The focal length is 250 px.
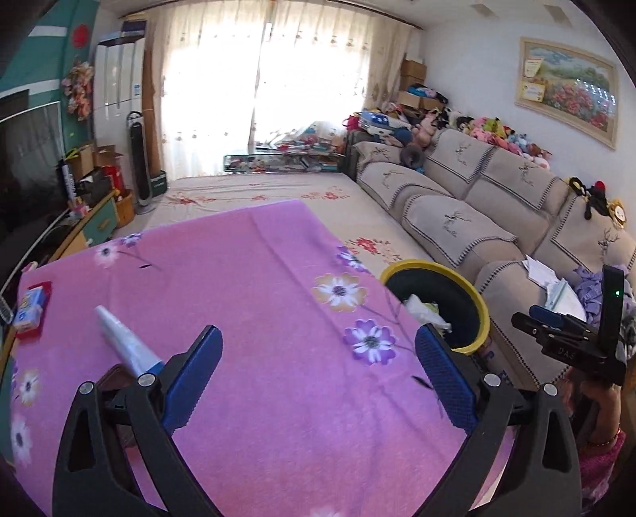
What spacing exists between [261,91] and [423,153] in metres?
1.822

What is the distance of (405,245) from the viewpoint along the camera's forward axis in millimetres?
1455

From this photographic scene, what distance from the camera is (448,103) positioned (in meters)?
1.904

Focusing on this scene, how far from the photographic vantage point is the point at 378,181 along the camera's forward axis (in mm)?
1850

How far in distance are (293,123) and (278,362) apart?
280.4cm

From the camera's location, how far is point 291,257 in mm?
373

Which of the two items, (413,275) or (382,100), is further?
(382,100)

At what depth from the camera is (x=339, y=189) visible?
211.5cm

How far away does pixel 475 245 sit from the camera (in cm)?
104.3

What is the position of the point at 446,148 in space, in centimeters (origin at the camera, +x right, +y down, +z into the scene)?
(117.9, -103.0, 180.8)

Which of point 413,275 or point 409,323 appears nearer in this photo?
point 409,323

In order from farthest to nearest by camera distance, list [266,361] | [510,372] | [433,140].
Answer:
[433,140], [510,372], [266,361]

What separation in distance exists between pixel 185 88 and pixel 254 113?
856 millimetres

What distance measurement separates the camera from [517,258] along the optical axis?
1.059m

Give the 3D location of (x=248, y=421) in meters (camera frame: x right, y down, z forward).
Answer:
(-0.060, 0.143, 0.179)

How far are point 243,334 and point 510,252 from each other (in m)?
1.419

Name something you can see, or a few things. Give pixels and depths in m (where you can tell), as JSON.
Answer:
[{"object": "brown box", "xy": [115, 376]}, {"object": "white tube", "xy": [119, 338], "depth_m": 0.185}, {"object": "pink floral table", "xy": [278, 286], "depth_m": 0.322}]

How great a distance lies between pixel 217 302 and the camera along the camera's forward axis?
0.286 m
